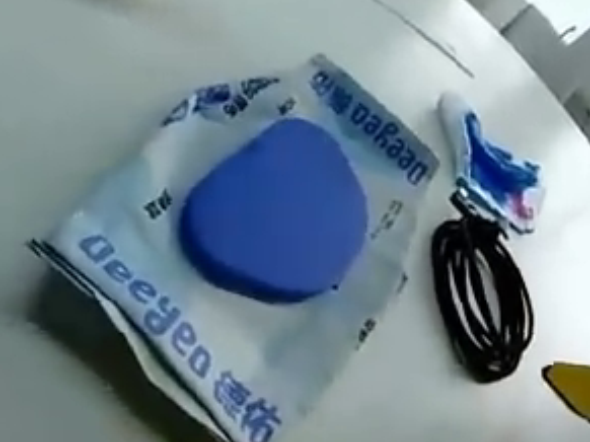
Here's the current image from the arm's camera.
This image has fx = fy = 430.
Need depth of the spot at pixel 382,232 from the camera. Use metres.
0.219 m.
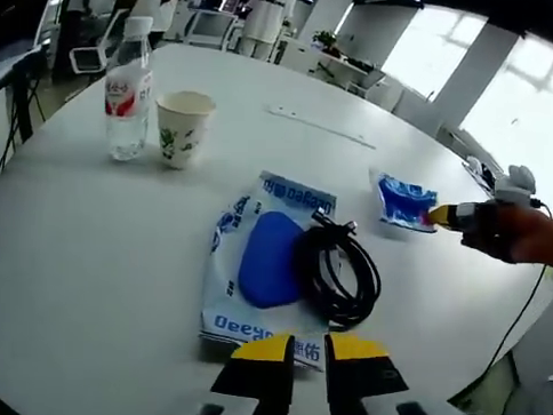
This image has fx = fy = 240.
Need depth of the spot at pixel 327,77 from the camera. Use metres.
3.845 m.
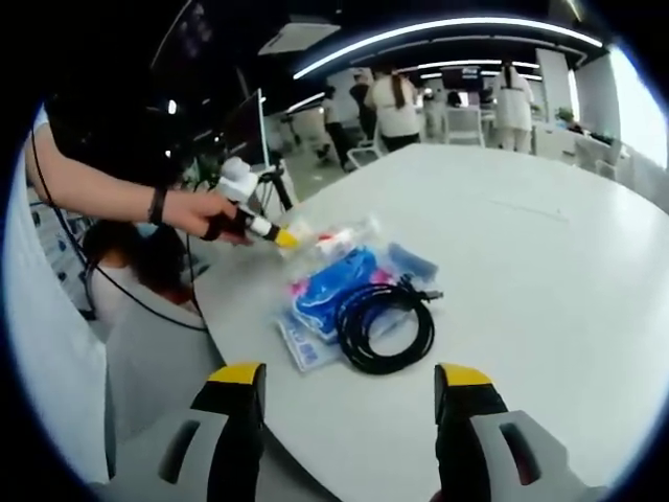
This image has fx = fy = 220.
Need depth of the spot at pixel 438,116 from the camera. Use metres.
3.064 m.
